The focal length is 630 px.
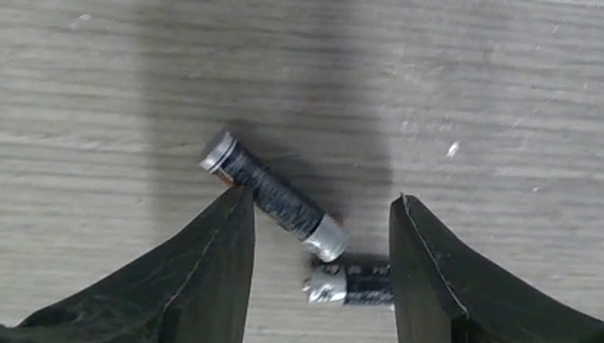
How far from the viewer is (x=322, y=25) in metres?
0.143

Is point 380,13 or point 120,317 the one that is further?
point 380,13

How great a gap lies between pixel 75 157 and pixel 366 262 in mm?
79

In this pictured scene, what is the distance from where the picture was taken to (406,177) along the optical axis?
161mm

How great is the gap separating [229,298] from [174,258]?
1.5 cm

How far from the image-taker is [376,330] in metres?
0.181

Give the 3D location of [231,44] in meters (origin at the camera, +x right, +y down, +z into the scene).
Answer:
(-0.016, -0.029, 0.144)

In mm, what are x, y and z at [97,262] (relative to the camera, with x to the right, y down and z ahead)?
(-53, 23, 167)

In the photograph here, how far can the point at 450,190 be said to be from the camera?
163 millimetres

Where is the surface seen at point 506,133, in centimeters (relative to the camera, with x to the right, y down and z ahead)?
(5.2, -1.0, 15.7)

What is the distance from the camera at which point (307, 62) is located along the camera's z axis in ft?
0.481

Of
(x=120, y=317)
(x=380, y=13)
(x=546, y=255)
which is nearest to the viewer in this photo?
(x=120, y=317)

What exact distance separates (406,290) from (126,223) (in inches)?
3.18

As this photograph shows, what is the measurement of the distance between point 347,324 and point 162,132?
0.075m

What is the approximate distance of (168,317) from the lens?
0.076 metres

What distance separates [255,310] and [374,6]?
88 mm

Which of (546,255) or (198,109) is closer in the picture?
(198,109)

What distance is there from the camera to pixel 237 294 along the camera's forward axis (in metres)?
0.120

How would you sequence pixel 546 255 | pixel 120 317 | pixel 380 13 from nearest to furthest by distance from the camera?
1. pixel 120 317
2. pixel 380 13
3. pixel 546 255

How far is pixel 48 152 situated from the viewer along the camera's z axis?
6.03 inches

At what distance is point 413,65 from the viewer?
14.8 centimetres

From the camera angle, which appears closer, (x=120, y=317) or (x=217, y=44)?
(x=120, y=317)

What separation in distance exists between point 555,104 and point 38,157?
5.05 inches
